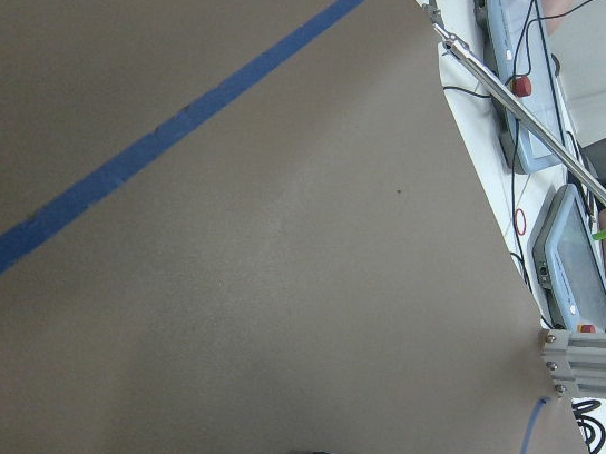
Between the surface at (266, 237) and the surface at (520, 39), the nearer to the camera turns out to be the surface at (266, 237).
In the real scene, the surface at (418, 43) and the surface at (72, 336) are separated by 32.3 centimeters, point to point.
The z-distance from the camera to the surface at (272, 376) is 25.1 centimeters.
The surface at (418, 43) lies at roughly 39.4 centimeters from the camera.
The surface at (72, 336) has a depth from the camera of 18.3 centimeters.
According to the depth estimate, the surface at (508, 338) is 46.0 centimeters from the camera.
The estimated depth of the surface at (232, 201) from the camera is 24.5 centimeters.
